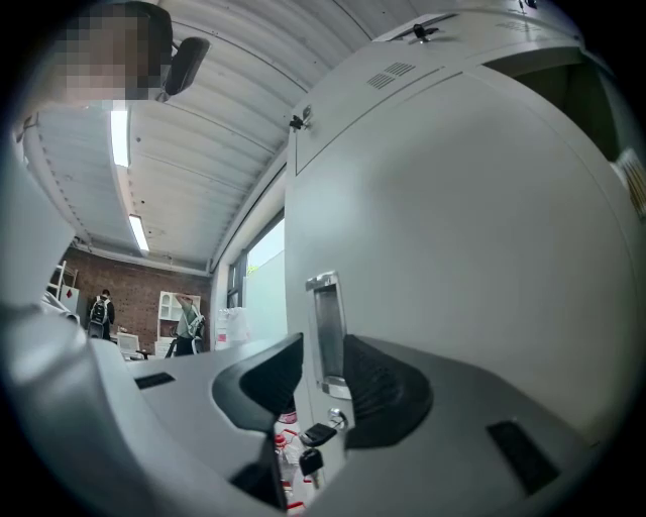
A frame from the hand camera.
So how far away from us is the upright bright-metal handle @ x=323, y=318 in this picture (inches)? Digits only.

5.0

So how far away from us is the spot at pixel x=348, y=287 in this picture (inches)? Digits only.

4.6

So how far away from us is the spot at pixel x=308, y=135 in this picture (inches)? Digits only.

9.3

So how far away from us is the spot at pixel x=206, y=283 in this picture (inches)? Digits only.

134.8

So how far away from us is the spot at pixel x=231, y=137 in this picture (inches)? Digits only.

46.6

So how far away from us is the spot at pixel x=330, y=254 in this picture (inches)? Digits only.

5.5

